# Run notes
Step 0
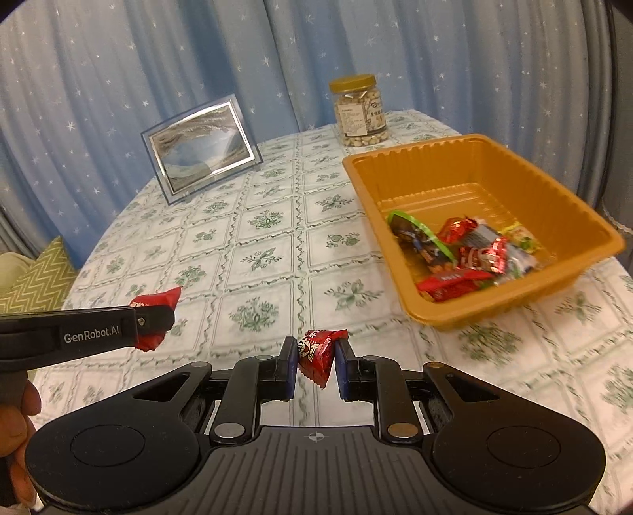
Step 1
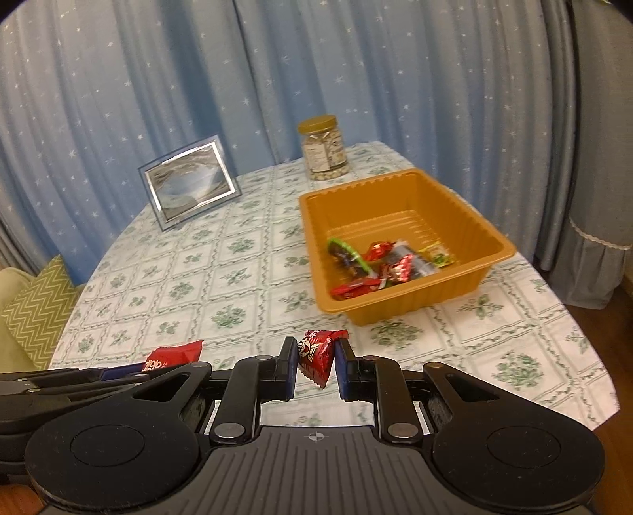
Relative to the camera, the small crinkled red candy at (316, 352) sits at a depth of 13.3 centimeters.
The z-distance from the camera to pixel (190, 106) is 78.2 centimeters.
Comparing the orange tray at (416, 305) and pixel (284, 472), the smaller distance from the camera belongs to pixel (284, 472).
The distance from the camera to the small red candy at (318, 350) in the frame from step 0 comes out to 13.3 centimeters.
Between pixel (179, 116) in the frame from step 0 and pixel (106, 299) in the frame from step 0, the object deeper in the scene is pixel (179, 116) in the frame from step 0.
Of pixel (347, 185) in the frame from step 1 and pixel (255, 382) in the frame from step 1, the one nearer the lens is pixel (255, 382) in the frame from step 1.
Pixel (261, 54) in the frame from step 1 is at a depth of 67.4 centimeters.
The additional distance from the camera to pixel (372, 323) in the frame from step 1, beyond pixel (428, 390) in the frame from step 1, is 24.0 centimeters.
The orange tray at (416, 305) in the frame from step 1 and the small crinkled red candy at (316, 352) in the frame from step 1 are 20.7 centimeters apart.
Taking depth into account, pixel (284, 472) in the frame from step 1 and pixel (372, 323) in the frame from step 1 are 28.4 centimeters apart.
